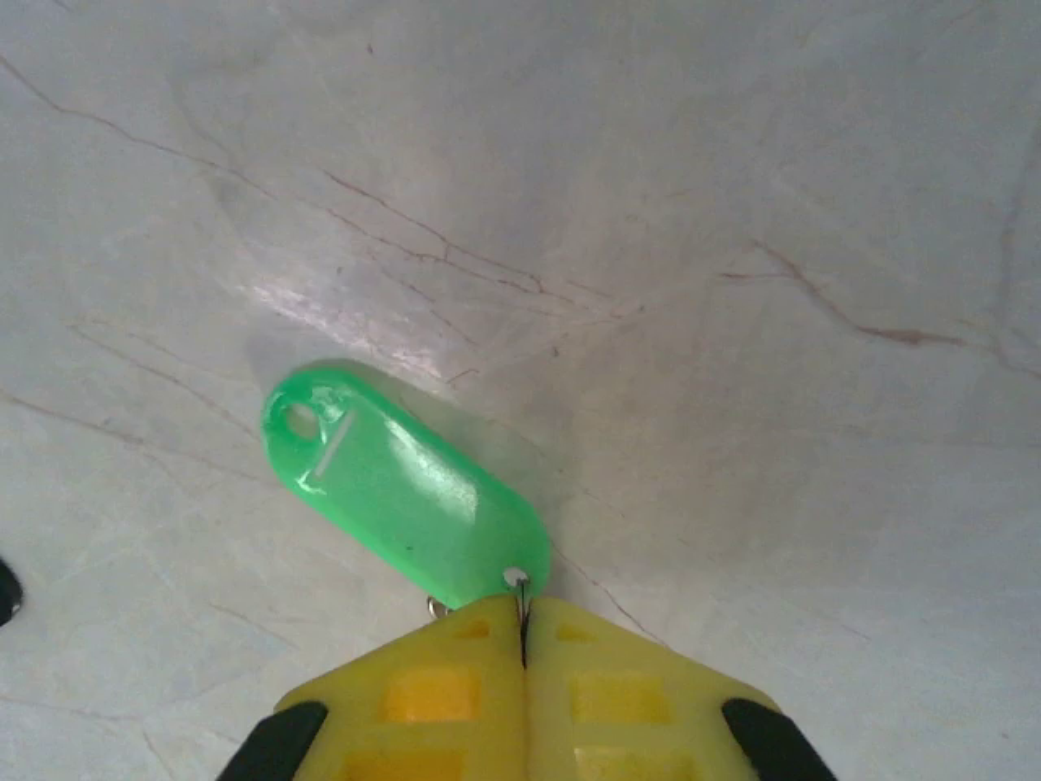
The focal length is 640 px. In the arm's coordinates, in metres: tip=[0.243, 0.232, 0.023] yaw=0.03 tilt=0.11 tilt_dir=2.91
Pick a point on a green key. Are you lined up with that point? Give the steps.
Green key: at (405, 487)
Spot straight below the gripper: (529, 587)
Offset right in the picture: about -0.019 m
Offset up in the picture: about 0.018 m
Picture right, in the arm's axes = (cos(yaw), sin(yaw)) = (cos(0.03), sin(0.03)) = (1.000, 0.030)
Picture up, in the arm's axes = (-sin(yaw), cos(yaw)) = (-0.030, 1.000)
Move = offset right * picture right + offset up * picture up = -0.019 * (1.000, 0.030) + 0.018 * (-0.030, 1.000) = (-0.020, 0.017) m
Goal = tip + move = (0.243, 0.232) + (-0.020, 0.017) = (0.223, 0.249) m
Distance to move = sqrt((-0.020)^2 + 0.017^2) = 0.026 m
Lined up (within 0.02 m)? 0.026 >= 0.02, so no
